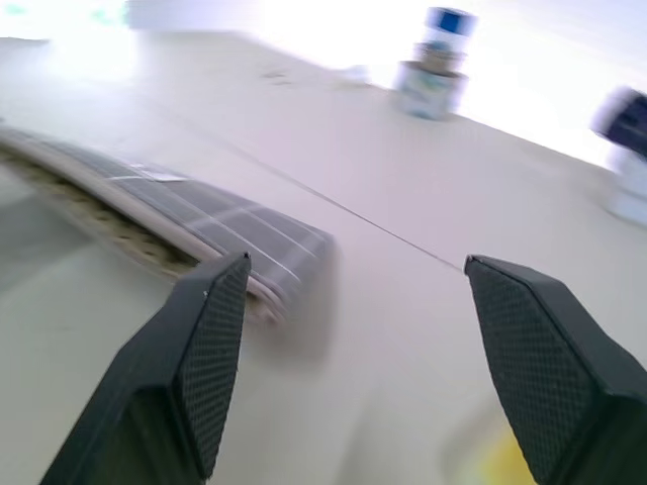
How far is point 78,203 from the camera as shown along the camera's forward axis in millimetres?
187

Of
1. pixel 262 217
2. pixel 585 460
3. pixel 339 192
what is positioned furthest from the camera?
pixel 339 192

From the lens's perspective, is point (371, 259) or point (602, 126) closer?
point (371, 259)

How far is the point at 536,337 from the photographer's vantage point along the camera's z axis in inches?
2.76

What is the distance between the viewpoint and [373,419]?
16.8cm

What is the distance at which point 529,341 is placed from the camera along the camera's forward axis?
2.84 inches

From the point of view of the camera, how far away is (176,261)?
6.75 inches

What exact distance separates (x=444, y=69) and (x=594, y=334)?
1.829 feet

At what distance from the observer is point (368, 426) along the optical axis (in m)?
0.165

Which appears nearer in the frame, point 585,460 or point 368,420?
point 585,460

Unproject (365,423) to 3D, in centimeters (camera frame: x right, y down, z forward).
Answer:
(2.0, 7.6, 16.6)

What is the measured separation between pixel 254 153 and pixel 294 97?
0.212 metres

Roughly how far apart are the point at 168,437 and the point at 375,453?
0.119 meters

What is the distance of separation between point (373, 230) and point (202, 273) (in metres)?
0.237

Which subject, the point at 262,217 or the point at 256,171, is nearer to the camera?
the point at 262,217

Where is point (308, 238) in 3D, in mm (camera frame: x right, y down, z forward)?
(-6, -2, 249)

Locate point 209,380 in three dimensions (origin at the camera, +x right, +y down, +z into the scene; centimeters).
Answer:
(-1.9, 2.4, 7.0)

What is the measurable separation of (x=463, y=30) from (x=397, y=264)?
426 millimetres

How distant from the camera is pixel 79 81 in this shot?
462 millimetres

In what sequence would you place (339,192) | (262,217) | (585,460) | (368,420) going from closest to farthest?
1. (585,460)
2. (368,420)
3. (262,217)
4. (339,192)

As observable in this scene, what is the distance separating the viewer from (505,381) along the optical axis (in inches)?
3.14

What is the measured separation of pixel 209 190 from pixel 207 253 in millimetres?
86

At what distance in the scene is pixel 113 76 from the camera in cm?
49.8
